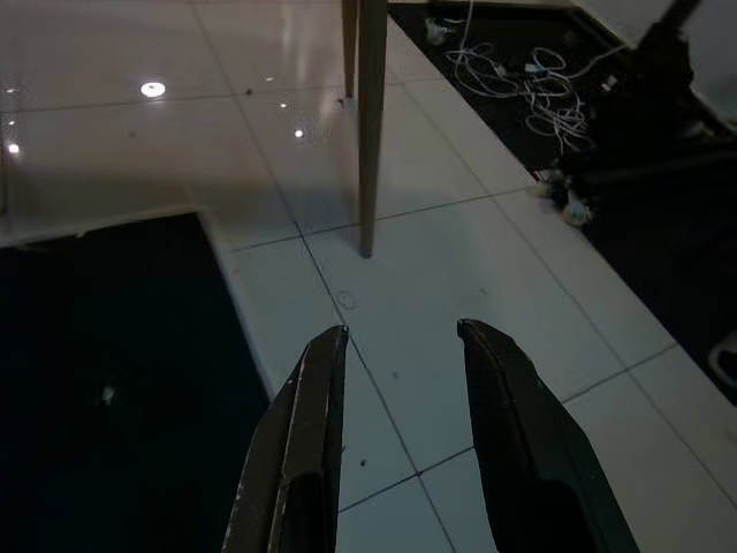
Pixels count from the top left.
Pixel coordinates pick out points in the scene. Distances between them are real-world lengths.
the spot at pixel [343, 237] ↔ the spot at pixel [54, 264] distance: 569 mm
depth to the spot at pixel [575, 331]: 1060 mm
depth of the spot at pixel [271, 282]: 954 mm
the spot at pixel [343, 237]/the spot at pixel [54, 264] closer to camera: The spot at pixel [54, 264]
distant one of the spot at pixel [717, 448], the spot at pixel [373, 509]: The spot at pixel [717, 448]
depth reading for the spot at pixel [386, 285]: 1017 mm
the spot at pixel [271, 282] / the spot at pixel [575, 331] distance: 687 mm
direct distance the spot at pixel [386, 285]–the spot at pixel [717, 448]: 762 mm
